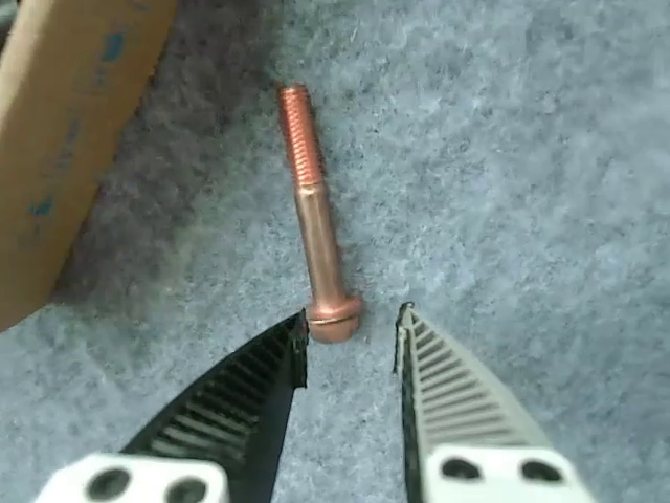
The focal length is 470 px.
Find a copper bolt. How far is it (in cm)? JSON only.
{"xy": [312, 215], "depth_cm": 13.6}
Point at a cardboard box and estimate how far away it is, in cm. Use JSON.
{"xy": [62, 147], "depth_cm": 11.6}
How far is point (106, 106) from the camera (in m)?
0.125
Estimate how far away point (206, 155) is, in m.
0.143
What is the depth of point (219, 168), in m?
0.144
